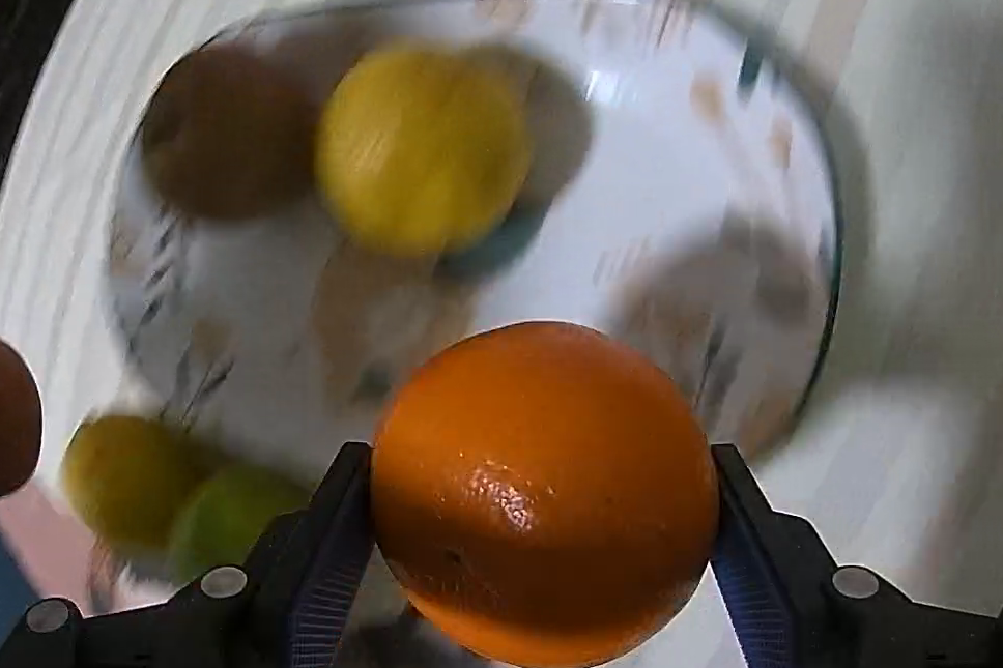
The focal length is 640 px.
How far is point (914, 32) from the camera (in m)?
0.163
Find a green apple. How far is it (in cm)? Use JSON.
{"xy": [238, 501], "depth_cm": 18.6}
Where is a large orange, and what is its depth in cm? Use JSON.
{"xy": [543, 468], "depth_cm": 8.5}
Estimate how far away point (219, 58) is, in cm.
17.4
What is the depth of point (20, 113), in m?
0.334
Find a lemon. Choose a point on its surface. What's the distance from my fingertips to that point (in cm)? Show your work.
Where the fingertips would meet: at (541, 468), depth: about 12.9 cm
Lemon: at (423, 137), depth: about 15.2 cm
Ahead = object depth - fingertip depth = 15.2 - 12.9 = 2.3 cm
Right of the fingertips: about -2.9 cm
Down from the fingertips: about -7.4 cm
Straight-line distance = sqrt(ahead^2 + right^2 + down^2) = sqrt(2.3^2 + (-2.9)^2 + (-7.4)^2) = 8.3 cm
